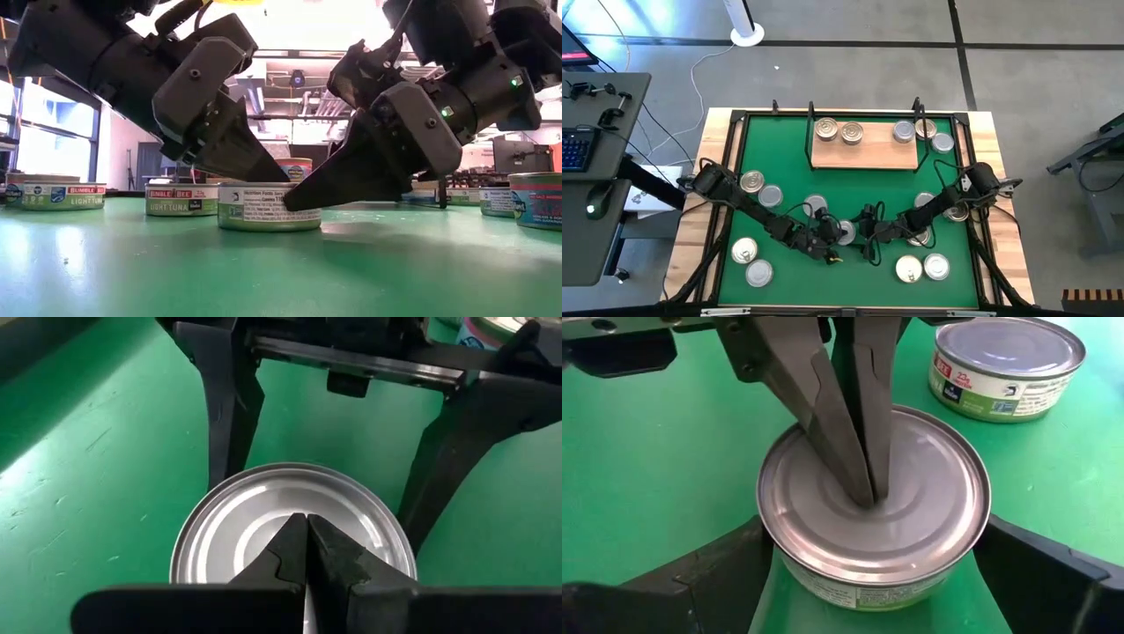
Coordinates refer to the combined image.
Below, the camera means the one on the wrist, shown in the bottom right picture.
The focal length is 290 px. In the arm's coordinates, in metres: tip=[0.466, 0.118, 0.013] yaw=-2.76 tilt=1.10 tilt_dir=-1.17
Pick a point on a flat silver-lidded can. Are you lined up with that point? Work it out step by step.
Flat silver-lidded can: at (877, 509)
Where the gripper would land, going straight down: (873, 524)
Error right in the image ~ 0.001 m
Error up in the image ~ 0.000 m
Image right, in the arm's axes = (cos(yaw), sin(yaw)) = (cos(-2.76), sin(-2.76)) = (-0.928, -0.372)
Image up, in the arm's axes = (-sin(yaw), cos(yaw)) = (0.372, -0.928)
Move = error right * image right + error up * image up = 0.001 * (-0.928, -0.372) + 0.000 * (0.372, -0.928) = (-0.001, 0.000) m
Goal = tip + move = (0.466, 0.118) + (-0.001, 0.000) = (0.465, 0.118) m
Length of the move = sqrt((-0.001)**2 + 0.000**2) = 0.001 m
Lined up (within 0.02 m)? 0.001 < 0.02, so yes
